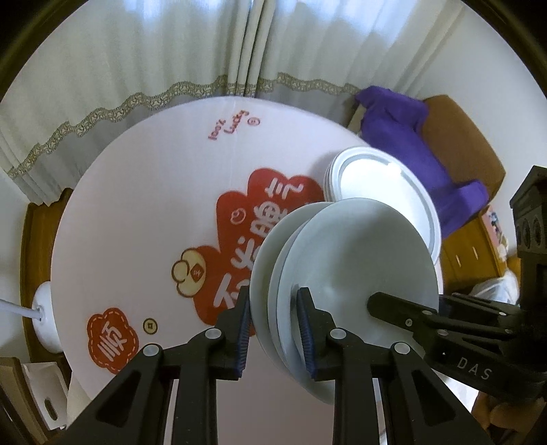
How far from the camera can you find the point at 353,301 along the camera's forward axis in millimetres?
154

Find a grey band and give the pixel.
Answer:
(411,181)

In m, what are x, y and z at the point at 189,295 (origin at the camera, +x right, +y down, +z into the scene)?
(-0.087, 0.057, 0.211)

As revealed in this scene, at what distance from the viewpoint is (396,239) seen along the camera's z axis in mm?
144

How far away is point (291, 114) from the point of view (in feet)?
1.149

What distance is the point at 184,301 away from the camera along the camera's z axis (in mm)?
208

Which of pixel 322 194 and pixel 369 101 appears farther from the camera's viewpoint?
pixel 369 101

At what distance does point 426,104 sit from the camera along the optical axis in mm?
953

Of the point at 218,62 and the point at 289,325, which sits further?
the point at 218,62

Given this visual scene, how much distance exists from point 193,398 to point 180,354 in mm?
24

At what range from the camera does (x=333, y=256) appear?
0.152 m

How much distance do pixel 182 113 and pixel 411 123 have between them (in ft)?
4.530

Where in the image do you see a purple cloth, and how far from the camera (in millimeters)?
[403, 137], 952 millimeters

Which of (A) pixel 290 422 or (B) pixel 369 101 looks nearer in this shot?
(A) pixel 290 422

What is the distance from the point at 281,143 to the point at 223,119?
0.352 feet

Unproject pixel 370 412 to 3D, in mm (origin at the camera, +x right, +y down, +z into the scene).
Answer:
(28, 48, 41)

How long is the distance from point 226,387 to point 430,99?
1783 mm

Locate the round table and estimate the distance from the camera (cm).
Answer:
(137, 205), 23.5 cm

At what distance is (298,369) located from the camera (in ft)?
0.312

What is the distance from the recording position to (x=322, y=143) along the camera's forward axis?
1.095ft
